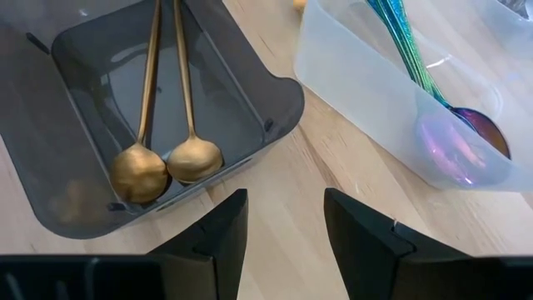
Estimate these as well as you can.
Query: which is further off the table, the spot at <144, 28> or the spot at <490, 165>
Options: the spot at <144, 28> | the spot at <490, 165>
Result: the spot at <490, 165>
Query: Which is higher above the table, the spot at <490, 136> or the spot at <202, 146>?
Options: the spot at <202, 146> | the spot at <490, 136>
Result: the spot at <490, 136>
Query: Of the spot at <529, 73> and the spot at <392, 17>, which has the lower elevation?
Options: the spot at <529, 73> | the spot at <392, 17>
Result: the spot at <529, 73>
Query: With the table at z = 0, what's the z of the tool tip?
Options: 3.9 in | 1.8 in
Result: 3.9 in
